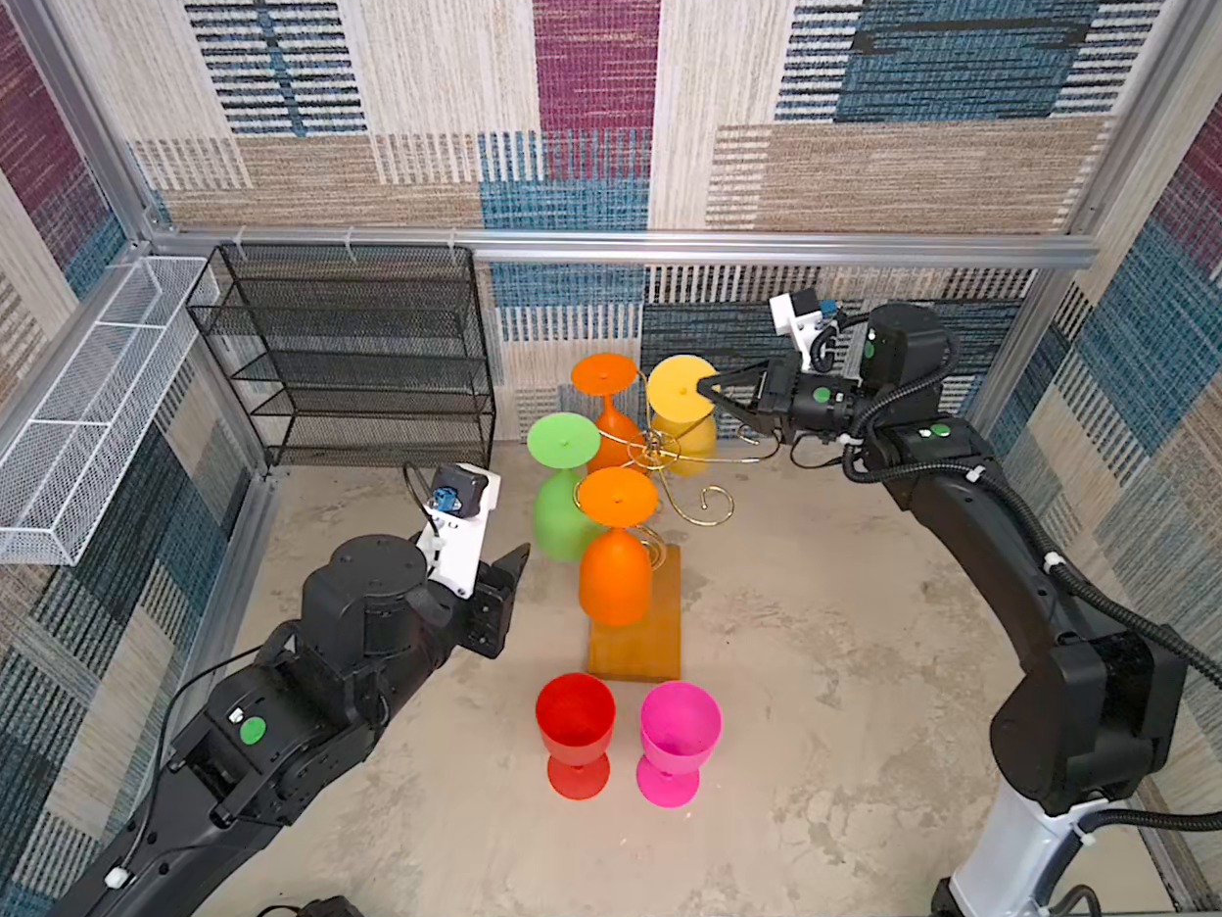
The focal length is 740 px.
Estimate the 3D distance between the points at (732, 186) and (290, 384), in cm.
71.1
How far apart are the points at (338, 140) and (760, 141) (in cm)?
50.1
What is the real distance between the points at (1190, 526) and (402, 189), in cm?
99.7
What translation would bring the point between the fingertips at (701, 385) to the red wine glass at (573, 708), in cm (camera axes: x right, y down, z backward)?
-13.4, 33.7, -0.4
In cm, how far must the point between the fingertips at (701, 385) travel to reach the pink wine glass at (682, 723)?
36.5
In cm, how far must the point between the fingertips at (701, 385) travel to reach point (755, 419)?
7.7
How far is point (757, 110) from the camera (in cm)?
86.1
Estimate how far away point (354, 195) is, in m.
0.932
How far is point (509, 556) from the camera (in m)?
0.584
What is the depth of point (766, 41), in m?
0.803
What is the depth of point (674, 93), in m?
0.845
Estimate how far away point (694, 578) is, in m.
1.065
